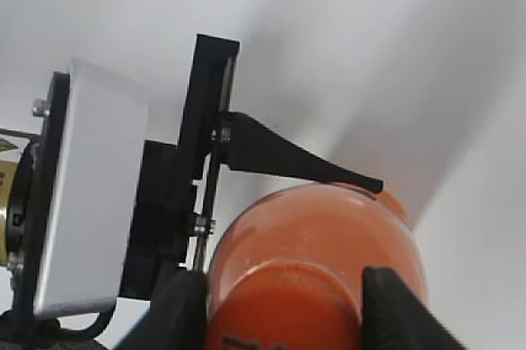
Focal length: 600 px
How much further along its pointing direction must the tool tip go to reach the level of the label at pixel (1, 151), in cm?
about 11.9 centimeters
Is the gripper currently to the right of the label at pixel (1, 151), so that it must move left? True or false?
true
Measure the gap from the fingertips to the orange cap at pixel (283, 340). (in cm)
about 1.8 centimeters
